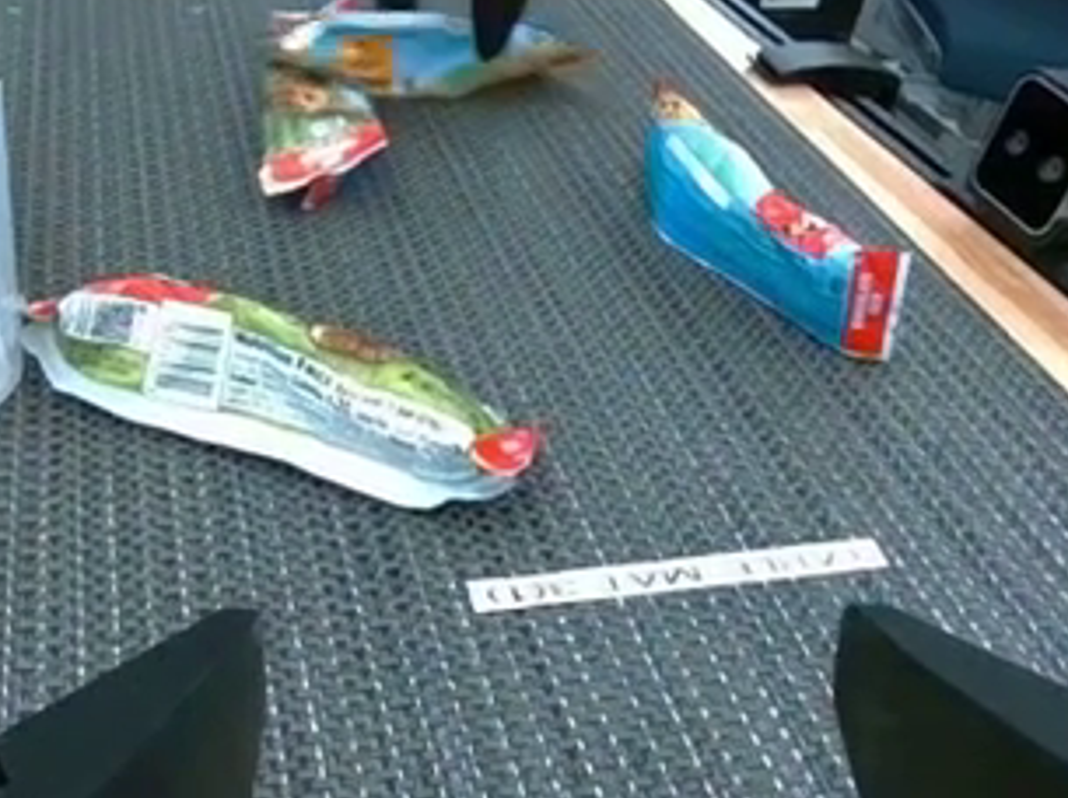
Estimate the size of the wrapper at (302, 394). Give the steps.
Physical span ≈ 13.0 cm
Edges: (34, 309), (528, 467)
Apparent span = √((528 - 34)² + (467 - 309)²) = 519 px
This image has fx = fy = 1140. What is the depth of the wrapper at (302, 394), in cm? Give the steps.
Depth = focal length · physical span / apparent span = 1140 · 13.0 / 519 = 28.6 cm
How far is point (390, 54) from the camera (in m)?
0.425
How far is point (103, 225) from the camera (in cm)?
35.6
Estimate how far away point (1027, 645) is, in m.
0.261
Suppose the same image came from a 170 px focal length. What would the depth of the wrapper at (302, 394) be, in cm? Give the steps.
Depth = focal length · physical span / apparent span = 170 · 13.0 / 519 = 4.3 cm
